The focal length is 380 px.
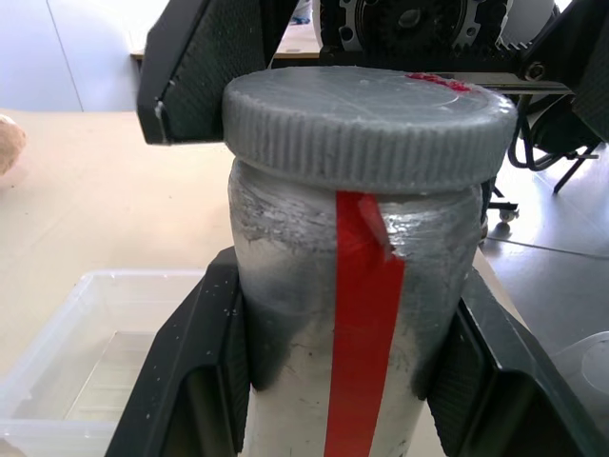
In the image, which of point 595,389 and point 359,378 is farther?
point 595,389

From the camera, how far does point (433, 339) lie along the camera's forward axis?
6.6 cm

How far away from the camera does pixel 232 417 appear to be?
6.5 cm

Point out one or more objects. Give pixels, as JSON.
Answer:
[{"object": "clear box", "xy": [75, 352]}, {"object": "clear jar", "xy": [361, 314]}]

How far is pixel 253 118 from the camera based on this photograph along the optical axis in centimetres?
5.5

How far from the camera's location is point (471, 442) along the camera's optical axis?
64 mm

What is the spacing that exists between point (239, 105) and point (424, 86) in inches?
1.42

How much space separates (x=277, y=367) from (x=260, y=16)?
7.2 cm

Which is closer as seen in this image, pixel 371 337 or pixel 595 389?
pixel 371 337

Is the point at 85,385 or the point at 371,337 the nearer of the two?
the point at 371,337

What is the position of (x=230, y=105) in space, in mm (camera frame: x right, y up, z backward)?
(-11, 19, -59)

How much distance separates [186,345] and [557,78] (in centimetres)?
10.4

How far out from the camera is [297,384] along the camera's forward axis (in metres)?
0.069

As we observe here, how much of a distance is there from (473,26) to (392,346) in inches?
3.67

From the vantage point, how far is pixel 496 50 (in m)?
0.103

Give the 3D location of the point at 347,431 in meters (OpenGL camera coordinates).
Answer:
(0.009, -0.040, -0.074)

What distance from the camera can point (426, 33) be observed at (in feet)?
0.347

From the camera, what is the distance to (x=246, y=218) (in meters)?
0.061
